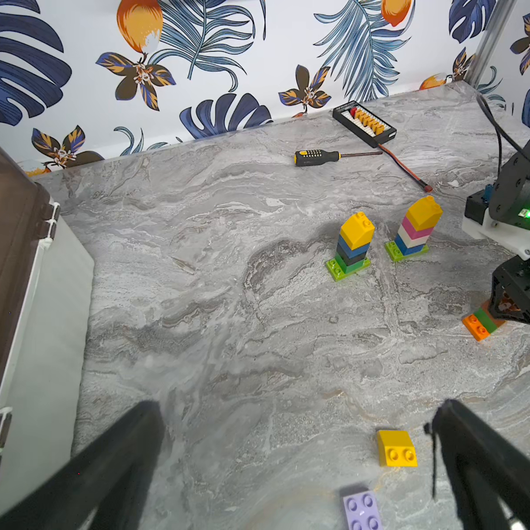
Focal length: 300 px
am i left of the purple brick at pixel (361, 509)
yep
Is the loose yellow brick at pixel (396, 448) left or right of the robot hand?
right
How much further along its pointing direction must the tool tip go to reach the level of the loose yellow brick at pixel (396, 448) (inches)?
5.0 inches
What advance is still needed to bring the fingertips level with the purple brick at pixel (361, 509) (inches)?
3.5 inches
Camera frame question: should the TCP go up or down to point at the loose yellow brick at pixel (396, 448)?
down
